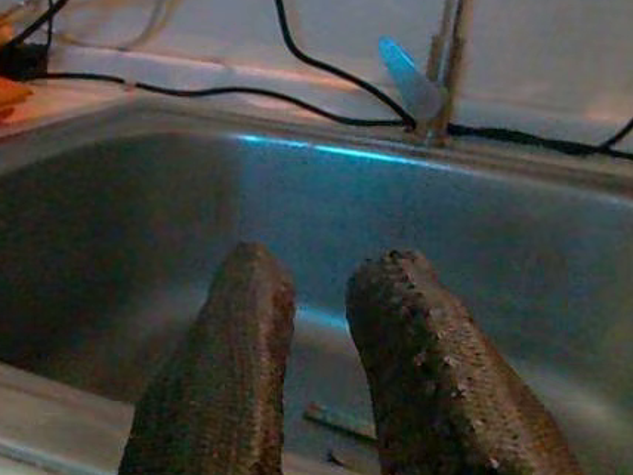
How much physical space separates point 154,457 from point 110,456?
0.086m

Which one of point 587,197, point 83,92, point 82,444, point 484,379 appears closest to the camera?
point 484,379

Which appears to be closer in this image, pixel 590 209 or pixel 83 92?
pixel 590 209

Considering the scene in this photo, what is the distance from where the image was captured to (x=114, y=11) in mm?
589

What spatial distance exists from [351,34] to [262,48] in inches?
3.53

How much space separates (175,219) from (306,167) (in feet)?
0.398

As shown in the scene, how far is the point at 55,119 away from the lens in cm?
46.8

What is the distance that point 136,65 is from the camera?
1.968 ft

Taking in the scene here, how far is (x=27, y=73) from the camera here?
0.583m

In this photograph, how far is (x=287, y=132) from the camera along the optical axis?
0.510 metres

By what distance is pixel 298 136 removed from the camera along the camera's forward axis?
1.662 ft

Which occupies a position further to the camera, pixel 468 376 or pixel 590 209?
pixel 590 209

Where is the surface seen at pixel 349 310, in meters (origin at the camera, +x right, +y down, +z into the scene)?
(0.006, 0.013, 0.109)

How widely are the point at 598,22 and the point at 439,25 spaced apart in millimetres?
131

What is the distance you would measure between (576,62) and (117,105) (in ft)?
1.331

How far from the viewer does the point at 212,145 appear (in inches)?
19.70

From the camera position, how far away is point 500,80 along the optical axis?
1.785ft

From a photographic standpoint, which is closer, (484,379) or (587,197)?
(484,379)

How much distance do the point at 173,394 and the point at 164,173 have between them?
0.440 meters

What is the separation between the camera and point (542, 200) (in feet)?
1.536

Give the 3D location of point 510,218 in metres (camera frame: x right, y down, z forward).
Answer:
(0.155, -0.016, 0.478)

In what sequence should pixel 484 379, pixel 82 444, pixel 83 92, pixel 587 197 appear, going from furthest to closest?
pixel 83 92 → pixel 587 197 → pixel 82 444 → pixel 484 379

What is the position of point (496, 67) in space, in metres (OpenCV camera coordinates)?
(0.163, -0.155, 0.540)
